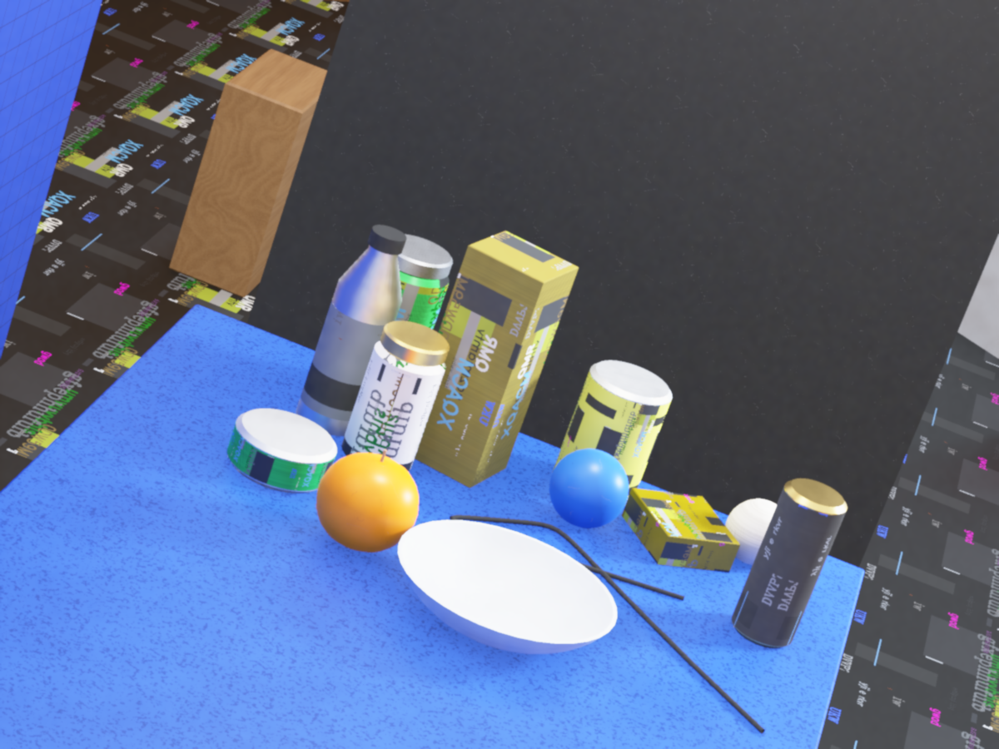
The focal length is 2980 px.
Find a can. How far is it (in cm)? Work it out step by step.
Pixel: (788, 562)
Edges: (756, 644), (821, 483)
Apparent size = √((821 − 756)² + (644 − 483)²) = 174 px
Actual size ≈ 14.1 cm
Depth = focal length × actual size / apparent size = 2980 × 14.1 / 174 = 241.5 cm
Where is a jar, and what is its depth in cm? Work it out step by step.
Pixel: (397, 393)
Edges: (362, 383), (431, 406)
Apparent size = √((431 − 362)² + (406 − 383)²) = 73 px
Actual size ≈ 6.0 cm
Depth = focal length × actual size / apparent size = 2980 × 6.0 / 73 = 244.9 cm
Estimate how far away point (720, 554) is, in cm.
250.6
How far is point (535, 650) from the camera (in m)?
2.228
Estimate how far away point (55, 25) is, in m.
2.501
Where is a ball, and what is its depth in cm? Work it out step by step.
Pixel: (588, 488)
Edges: (588, 448), (588, 528)
Apparent size = 528 − 448 = 80 px
Actual size ≈ 6.6 cm
Depth = focal length × actual size / apparent size = 2980 × 6.6 / 80 = 245.8 cm
